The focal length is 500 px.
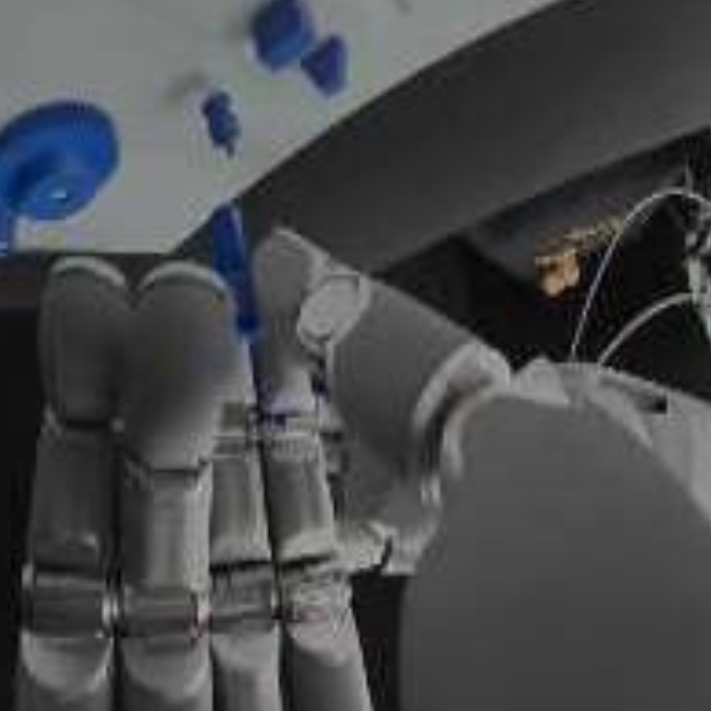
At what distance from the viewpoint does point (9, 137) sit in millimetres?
171

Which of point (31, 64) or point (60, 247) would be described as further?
point (60, 247)

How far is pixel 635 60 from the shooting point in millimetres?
333

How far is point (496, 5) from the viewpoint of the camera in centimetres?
23.6

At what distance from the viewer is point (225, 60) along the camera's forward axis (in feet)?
0.680

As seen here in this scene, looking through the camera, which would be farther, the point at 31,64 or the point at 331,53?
the point at 331,53

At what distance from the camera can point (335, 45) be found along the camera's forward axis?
21.3 cm

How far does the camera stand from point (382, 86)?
28.3 centimetres

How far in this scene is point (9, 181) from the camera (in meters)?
0.183

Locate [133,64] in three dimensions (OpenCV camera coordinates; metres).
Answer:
(-0.088, -0.097, 0.182)

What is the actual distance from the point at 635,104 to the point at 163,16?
1.401 feet

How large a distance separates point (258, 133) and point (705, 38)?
13.28 inches

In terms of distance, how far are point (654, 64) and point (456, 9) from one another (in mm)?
224

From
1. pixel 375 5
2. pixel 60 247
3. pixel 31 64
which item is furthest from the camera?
pixel 60 247

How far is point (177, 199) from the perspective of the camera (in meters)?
0.309

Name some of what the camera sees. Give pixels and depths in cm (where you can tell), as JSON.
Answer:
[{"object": "gear", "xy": [53, 163], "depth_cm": 18.9}, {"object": "peg", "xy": [240, 273]}]

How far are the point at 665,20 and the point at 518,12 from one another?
131mm

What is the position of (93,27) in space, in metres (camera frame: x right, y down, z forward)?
(-0.092, -0.098, 0.155)
